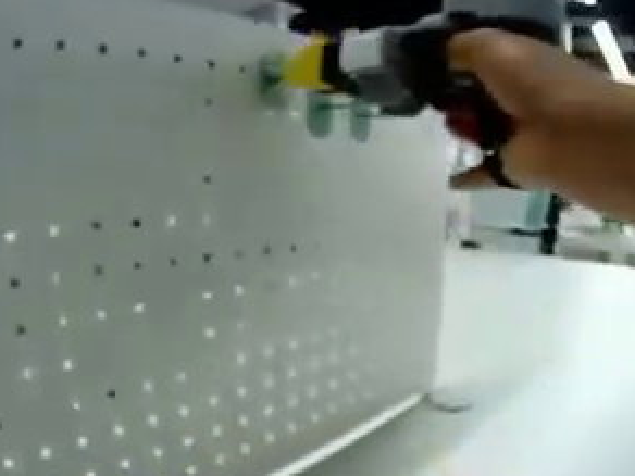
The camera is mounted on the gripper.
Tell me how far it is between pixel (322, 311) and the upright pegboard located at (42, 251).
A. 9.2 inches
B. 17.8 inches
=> A.
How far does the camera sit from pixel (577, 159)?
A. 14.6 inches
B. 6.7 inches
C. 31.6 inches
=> B.
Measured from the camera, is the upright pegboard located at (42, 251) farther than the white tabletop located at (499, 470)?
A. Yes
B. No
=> B.
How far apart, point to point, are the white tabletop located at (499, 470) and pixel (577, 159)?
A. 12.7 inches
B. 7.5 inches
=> A.
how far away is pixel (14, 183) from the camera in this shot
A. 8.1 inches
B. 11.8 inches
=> A.
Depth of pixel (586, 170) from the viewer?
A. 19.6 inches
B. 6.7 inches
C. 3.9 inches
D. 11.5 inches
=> B.
